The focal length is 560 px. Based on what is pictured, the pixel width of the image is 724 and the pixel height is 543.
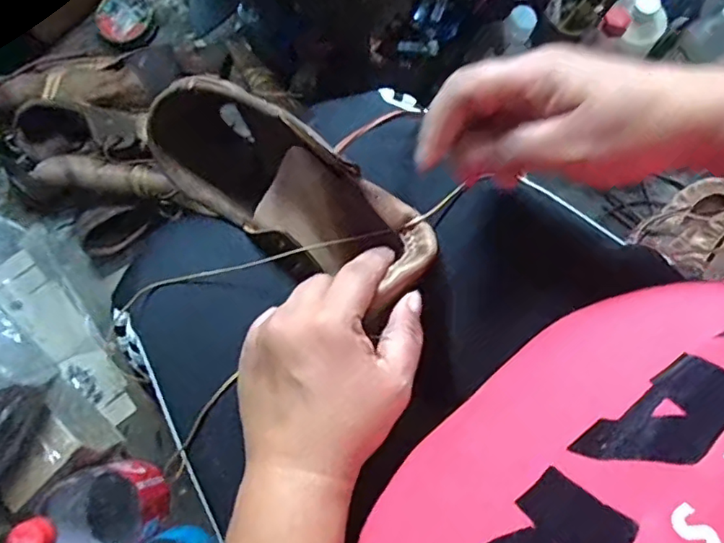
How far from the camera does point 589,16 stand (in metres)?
0.709

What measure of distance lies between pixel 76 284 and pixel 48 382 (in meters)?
0.290

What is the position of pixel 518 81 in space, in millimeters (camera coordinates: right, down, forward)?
(71, -86, 254)

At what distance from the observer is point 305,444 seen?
0.890ft

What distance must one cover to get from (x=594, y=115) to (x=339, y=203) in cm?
15.5

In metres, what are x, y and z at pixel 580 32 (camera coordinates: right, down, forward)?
(0.282, -0.307, 0.721)

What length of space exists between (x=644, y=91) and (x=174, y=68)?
27.02 inches

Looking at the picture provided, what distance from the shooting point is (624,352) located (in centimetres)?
23.3

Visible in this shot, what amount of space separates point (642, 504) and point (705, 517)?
0.017m

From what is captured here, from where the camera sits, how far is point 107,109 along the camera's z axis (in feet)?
2.527

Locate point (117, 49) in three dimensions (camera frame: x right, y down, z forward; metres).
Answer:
(-0.376, -0.341, 0.881)

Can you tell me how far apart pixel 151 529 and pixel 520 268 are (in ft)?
1.562

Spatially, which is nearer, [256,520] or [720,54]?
[256,520]

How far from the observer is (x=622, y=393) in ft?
0.681

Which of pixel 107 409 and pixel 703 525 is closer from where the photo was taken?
pixel 703 525

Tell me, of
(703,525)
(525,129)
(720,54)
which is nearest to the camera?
(703,525)

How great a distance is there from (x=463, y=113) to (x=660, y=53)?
0.640m

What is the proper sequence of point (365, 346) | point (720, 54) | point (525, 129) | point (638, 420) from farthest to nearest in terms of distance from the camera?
point (720, 54)
point (365, 346)
point (525, 129)
point (638, 420)

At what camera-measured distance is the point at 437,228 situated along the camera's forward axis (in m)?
0.340

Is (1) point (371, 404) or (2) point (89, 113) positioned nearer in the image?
(1) point (371, 404)

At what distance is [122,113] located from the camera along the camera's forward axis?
783mm

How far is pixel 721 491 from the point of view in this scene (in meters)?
0.145

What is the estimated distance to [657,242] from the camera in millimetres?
681
